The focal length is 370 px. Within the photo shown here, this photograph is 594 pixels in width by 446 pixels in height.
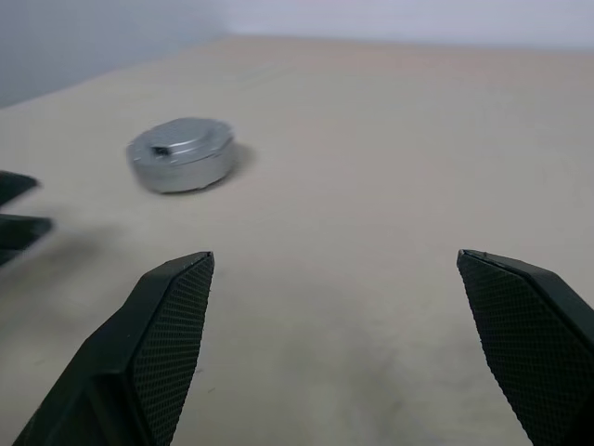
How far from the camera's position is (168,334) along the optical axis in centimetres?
7.1

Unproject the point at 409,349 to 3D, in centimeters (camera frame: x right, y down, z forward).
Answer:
(4.9, 5.3, 15.3)

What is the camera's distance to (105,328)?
0.211ft

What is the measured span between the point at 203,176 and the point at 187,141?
0.03 metres

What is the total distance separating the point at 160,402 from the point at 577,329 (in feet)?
0.24

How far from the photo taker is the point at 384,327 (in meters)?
0.16

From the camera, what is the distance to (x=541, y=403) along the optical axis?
2.73 inches

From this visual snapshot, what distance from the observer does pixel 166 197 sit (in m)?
0.28

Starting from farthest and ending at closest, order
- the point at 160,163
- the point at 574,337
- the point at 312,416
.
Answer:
1. the point at 160,163
2. the point at 312,416
3. the point at 574,337

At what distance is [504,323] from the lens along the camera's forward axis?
81 millimetres

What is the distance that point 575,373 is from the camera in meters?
0.06

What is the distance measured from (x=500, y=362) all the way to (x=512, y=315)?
0.040ft

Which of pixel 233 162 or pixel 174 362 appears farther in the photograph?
pixel 233 162

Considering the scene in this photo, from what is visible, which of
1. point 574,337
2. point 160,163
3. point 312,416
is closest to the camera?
point 574,337

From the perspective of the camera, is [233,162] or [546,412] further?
[233,162]

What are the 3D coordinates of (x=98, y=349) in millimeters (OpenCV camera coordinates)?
(-32, 21, 60)

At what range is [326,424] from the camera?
0.451 feet

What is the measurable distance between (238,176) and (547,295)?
0.25 meters

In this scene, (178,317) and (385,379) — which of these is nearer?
(178,317)

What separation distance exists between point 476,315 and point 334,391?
0.248 ft

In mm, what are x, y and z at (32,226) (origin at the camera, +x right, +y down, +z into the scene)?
(-127, 2, 176)

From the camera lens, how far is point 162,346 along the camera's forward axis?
68mm

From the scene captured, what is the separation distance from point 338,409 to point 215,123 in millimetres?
229
